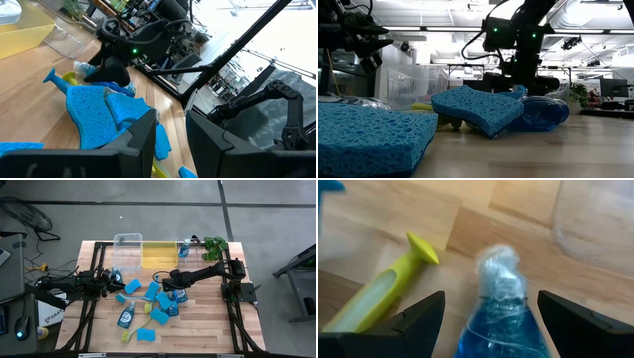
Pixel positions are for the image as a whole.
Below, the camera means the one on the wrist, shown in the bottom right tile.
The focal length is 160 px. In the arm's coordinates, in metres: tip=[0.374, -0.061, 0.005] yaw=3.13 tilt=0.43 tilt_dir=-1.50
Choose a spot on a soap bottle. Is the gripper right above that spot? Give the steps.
Soap bottle: at (500, 313)
Where the gripper would land: (494, 295)
Offset right in the image ~ 0.004 m
Offset up in the image ~ -0.013 m
Image right, in the arm's axes = (cos(yaw), sin(yaw)) = (cos(3.13), sin(3.13)) = (-1.000, 0.012)
Image up, in the arm's axes = (-sin(yaw), cos(yaw)) = (-0.012, -1.000)
Move = offset right * image right + offset up * image up = 0.004 * (-1.000, 0.012) + (-0.013) * (-0.012, -1.000) = (-0.004, 0.013) m
Target = tip + move = (0.374, -0.061) + (-0.004, 0.013) = (0.370, -0.048) m
Distance to move = sqrt((-0.004)**2 + 0.013**2) = 0.014 m
Lined up (within 0.02 m)? 0.014 < 0.02, so yes
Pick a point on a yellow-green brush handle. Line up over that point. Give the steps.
Yellow-green brush handle: at (382, 298)
Where the gripper would land: (494, 295)
Offset right in the image ~ -0.077 m
Offset up in the image ~ -0.003 m
Image right, in the arm's axes = (cos(yaw), sin(yaw)) = (cos(3.13), sin(3.13)) = (-1.000, 0.012)
Image up, in the arm's axes = (-sin(yaw), cos(yaw)) = (-0.012, -1.000)
Move = offset right * image right + offset up * image up = -0.077 * (-1.000, 0.012) + (-0.003) * (-0.012, -1.000) = (0.077, 0.002) m
Target = tip + move = (0.374, -0.061) + (0.077, 0.002) = (0.451, -0.059) m
Distance to move = sqrt(0.077**2 + 0.002**2) = 0.077 m
Lined up before the move (within 0.02 m)? 0.077 >= 0.02, so no
